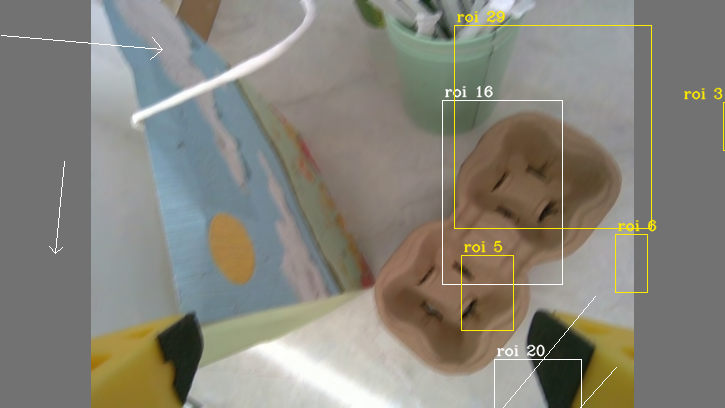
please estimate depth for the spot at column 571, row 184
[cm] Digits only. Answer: 27.9
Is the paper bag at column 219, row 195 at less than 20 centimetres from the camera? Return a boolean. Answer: True
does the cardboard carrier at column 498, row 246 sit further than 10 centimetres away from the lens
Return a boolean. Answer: True
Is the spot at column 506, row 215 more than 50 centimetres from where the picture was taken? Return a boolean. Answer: False
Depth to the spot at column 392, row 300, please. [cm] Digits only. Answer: 27.4
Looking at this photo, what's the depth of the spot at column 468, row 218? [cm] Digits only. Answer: 26.9
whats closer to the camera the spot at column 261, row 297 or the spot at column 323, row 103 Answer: spot at column 261, row 297
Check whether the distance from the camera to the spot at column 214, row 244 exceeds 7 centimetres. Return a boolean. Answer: True
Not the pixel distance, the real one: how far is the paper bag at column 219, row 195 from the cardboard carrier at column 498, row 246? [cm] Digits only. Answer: 20.2
